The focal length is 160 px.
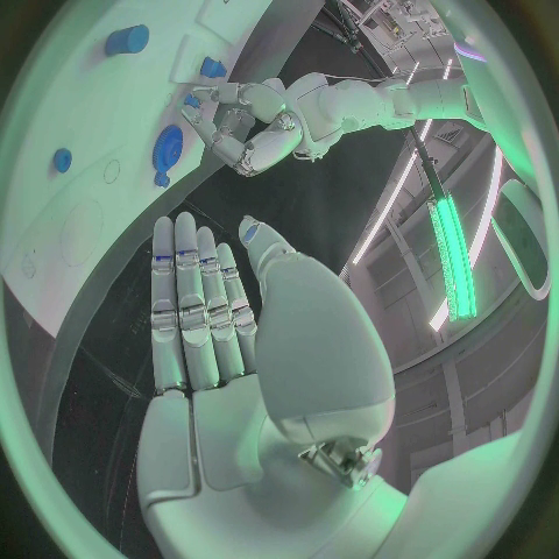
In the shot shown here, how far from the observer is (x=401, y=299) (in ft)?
6.66

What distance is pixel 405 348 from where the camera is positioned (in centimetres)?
173.0

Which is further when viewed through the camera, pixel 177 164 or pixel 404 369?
pixel 404 369

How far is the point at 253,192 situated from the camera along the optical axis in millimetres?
870

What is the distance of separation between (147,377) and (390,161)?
1738 mm

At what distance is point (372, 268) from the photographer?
261.9 cm

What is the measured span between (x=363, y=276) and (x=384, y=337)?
2.943 ft

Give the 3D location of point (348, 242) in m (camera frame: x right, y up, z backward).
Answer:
(0.583, 0.226, -1.125)

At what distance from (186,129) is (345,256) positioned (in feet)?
4.04

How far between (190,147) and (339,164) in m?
0.90

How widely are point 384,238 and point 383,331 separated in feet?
4.50

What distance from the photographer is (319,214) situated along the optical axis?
1.01m

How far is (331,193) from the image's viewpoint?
932mm

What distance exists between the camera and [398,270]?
208.4 cm

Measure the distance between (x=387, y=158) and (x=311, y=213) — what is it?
25.40 inches

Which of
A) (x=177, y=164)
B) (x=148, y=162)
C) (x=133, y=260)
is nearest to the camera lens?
(x=148, y=162)

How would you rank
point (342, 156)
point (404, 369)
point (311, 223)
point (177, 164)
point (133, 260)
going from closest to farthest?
point (177, 164) < point (133, 260) < point (342, 156) < point (311, 223) < point (404, 369)

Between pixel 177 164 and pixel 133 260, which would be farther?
pixel 133 260

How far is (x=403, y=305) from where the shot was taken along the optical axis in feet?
6.46

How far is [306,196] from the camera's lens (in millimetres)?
943

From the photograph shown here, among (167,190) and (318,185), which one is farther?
(318,185)

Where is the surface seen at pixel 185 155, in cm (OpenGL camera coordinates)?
(-17.4, 19.6, -24.5)

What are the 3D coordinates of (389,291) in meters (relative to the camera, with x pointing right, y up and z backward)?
(1.975, -0.173, -2.244)
